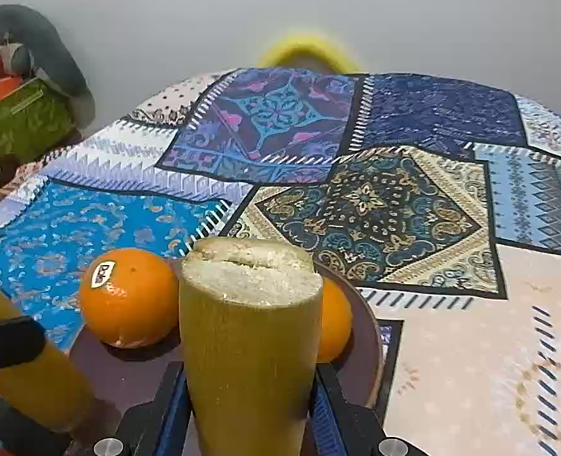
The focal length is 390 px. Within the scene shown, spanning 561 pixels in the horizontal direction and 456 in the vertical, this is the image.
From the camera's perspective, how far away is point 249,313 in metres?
0.084

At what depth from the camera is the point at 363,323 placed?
0.222 meters

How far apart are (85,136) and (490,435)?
178.6cm

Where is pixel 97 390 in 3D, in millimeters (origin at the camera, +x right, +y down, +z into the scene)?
(-111, 97, 204)

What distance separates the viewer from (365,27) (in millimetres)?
1080

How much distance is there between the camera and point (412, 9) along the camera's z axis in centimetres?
100.1

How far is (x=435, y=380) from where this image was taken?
20.1cm

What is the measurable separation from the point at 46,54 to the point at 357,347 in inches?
60.61

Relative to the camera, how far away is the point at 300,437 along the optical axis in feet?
0.348

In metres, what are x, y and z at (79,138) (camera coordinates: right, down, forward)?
(-0.886, -0.428, 1.570)

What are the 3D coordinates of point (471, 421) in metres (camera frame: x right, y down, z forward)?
(0.107, 0.100, 0.176)

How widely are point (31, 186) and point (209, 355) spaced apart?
1.494ft

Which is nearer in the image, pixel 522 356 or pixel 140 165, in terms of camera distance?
pixel 522 356

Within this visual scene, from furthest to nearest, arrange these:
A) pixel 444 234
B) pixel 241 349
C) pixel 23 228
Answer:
pixel 23 228
pixel 444 234
pixel 241 349

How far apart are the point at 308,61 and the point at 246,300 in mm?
1223

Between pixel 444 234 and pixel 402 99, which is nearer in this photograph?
pixel 444 234

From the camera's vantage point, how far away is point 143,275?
0.732 ft

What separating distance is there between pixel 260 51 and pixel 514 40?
0.818 m

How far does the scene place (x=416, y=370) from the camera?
208mm

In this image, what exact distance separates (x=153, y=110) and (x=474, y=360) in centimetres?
47.0

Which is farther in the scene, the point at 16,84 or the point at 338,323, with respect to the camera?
the point at 16,84

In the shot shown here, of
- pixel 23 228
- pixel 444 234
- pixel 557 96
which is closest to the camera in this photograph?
pixel 444 234

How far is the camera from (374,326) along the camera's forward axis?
0.219 metres
